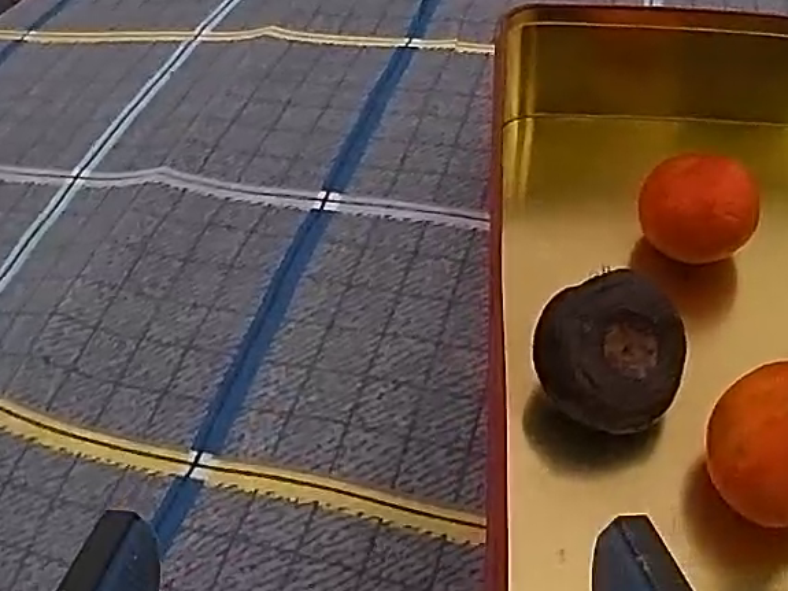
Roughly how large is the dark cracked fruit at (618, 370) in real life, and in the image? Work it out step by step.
Real span: about 4.1 cm
Opposite edges: (583, 282), (642, 431)
Span in the image = sqrt((642 - 583)^2 + (431 - 282)^2) = 160 px
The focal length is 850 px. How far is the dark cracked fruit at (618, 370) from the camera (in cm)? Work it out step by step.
Depth = focal length * real span / span in the image = 850 * 4.1 / 160 = 21.8 cm
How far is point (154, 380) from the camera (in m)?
0.24
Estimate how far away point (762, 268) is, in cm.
25.2
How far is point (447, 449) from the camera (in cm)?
21.9
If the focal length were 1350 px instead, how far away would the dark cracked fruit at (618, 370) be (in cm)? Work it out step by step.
Depth = focal length * real span / span in the image = 1350 * 4.1 / 160 = 34.6 cm
